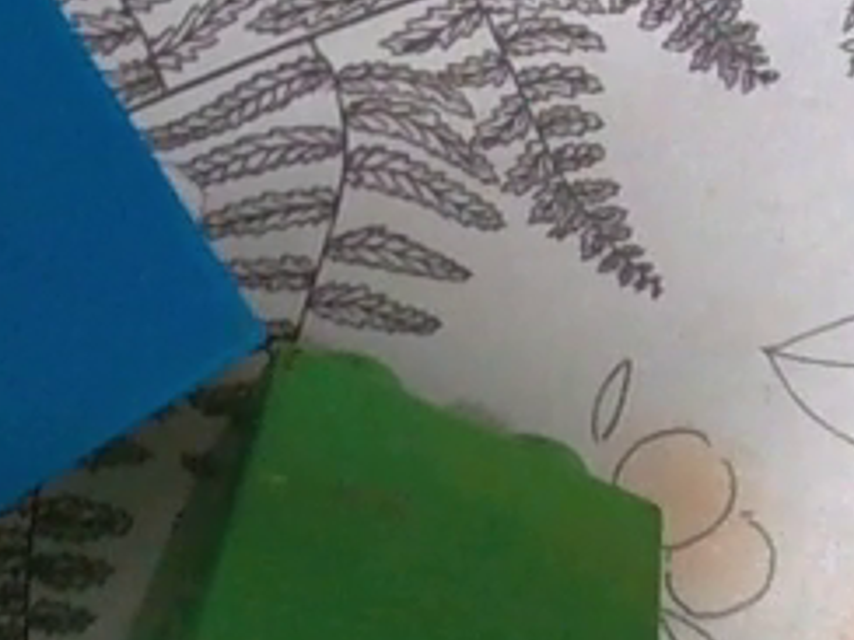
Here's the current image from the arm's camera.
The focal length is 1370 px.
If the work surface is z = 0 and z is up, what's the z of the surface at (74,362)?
Around 31mm.
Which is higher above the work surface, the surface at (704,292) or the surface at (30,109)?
The surface at (30,109).
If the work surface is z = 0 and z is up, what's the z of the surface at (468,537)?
Around 19mm.
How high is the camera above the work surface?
Around 108mm.
